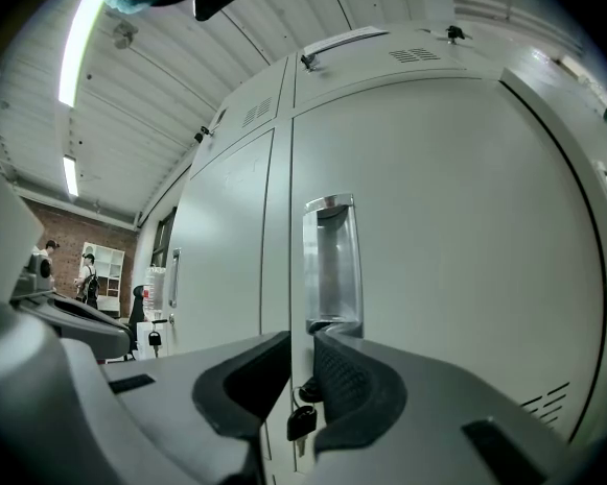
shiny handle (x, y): (331, 263)
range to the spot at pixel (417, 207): 3.6 in
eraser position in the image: No eraser in view
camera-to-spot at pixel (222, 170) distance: 9.2 in
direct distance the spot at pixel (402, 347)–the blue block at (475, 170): No blue block in this image
